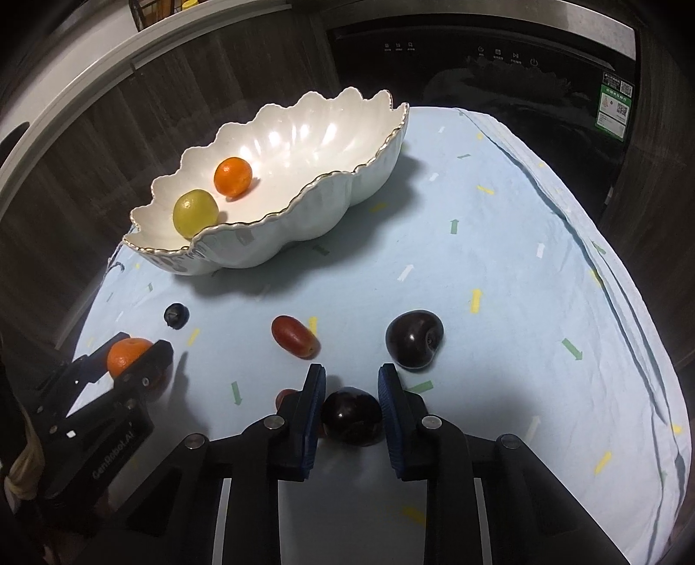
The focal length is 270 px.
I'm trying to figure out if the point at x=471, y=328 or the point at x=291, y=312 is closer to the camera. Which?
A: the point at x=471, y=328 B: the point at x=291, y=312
A: the point at x=471, y=328
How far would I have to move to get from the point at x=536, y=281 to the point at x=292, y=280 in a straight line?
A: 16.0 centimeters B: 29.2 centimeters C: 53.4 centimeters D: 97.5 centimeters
A: 16.0 centimeters
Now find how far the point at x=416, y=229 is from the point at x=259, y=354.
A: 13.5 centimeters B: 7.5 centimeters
A: 13.5 centimeters
